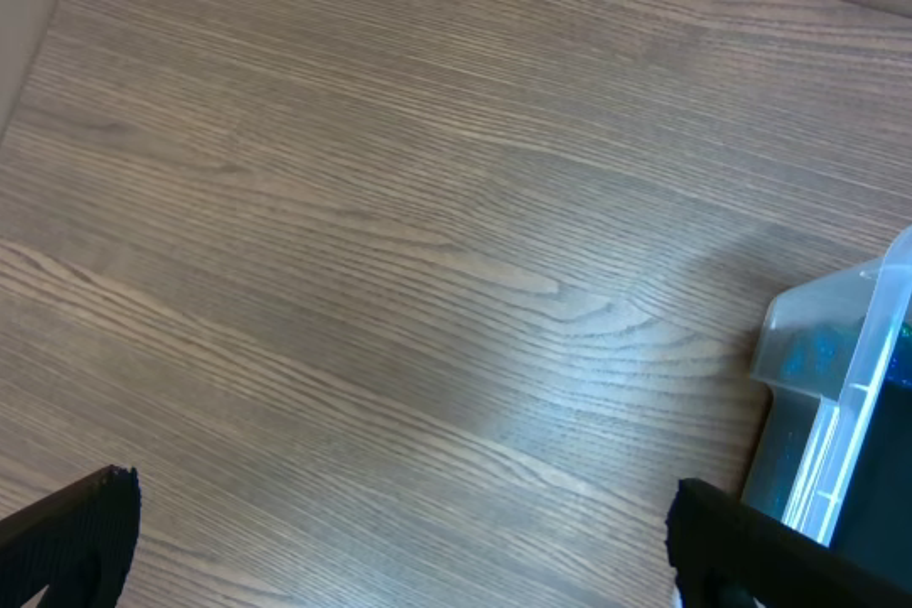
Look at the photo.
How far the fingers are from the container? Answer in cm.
The container is located 27.9 centimeters from the end effector's fingertips.
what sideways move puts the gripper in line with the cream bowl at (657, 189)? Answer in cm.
This photo doesn't show any cream bowl.
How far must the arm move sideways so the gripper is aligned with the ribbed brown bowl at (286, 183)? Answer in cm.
I can't answer that: there isn't a ribbed brown bowl in the photo.
